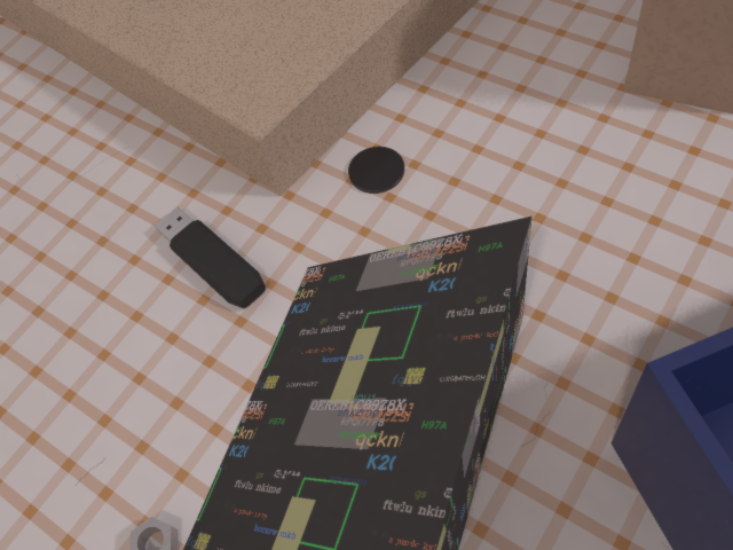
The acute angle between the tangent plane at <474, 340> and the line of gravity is 53°.
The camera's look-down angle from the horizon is 58°.
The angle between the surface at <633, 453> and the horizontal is 90°.
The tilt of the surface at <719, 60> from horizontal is 90°.
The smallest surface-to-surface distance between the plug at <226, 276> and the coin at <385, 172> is 52 mm.
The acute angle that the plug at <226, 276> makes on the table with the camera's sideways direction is 45°.
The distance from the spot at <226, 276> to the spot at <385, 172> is 75 mm.
